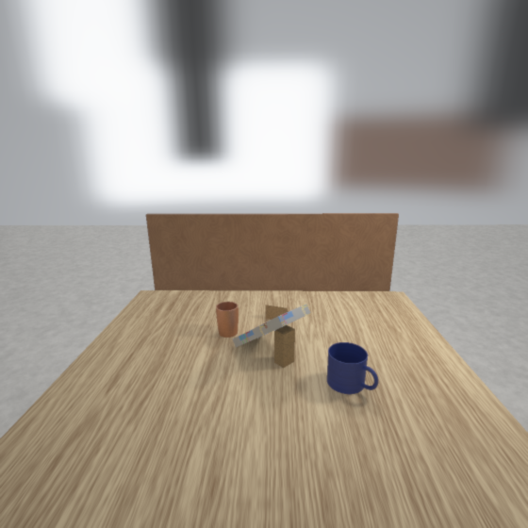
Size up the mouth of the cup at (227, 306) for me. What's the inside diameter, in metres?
0.06
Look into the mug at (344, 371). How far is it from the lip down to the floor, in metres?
0.08
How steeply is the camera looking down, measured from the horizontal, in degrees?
19
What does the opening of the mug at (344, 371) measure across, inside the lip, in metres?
0.09
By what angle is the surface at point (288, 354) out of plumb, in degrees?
0
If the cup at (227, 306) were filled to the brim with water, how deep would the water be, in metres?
0.09
